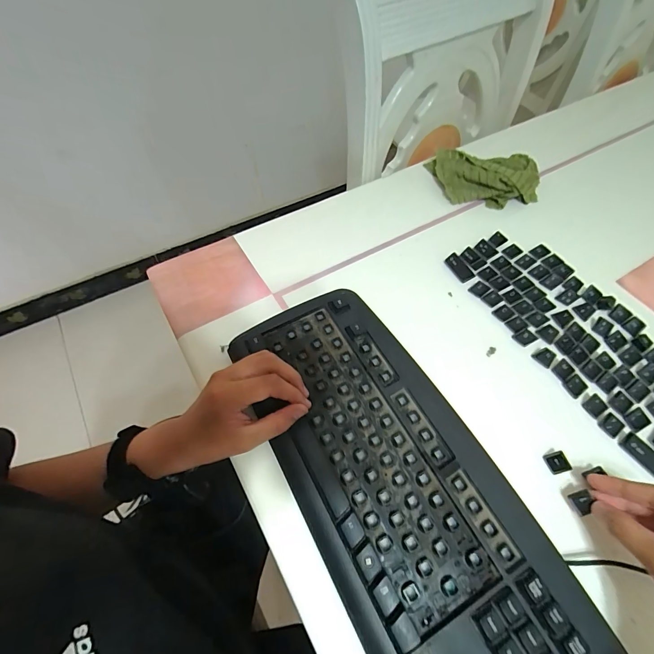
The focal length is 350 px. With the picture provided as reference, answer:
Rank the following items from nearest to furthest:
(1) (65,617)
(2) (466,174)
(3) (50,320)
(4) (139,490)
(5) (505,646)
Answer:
(1) (65,617), (5) (505,646), (4) (139,490), (2) (466,174), (3) (50,320)

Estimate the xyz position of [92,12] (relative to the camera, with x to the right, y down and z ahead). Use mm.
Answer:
(-289, -386, 426)

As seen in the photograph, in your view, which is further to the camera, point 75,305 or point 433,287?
point 75,305

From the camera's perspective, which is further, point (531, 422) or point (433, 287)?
point (433, 287)

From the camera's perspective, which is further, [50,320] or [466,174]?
[50,320]

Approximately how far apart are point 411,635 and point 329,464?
0.128m

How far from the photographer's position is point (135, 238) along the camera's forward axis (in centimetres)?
105.5

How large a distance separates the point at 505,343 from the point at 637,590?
227mm

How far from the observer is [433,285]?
1.408ft

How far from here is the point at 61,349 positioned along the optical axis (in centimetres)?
111.9

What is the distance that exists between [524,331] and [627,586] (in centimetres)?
23.0

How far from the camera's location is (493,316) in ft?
1.334

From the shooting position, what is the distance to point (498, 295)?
41.0cm

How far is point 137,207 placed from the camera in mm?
944

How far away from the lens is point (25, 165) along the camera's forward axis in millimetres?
813

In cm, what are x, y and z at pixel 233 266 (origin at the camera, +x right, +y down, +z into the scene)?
(-11.5, -7.5, 42.5)

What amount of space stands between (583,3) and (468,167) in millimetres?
943

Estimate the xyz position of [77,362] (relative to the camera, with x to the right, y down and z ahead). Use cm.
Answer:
(-79.8, 11.3, 110.7)

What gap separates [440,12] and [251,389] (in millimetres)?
520

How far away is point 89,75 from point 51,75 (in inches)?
3.24

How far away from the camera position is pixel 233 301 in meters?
0.408

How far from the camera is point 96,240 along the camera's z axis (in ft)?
3.419

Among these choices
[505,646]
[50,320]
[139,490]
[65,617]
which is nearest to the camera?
[65,617]
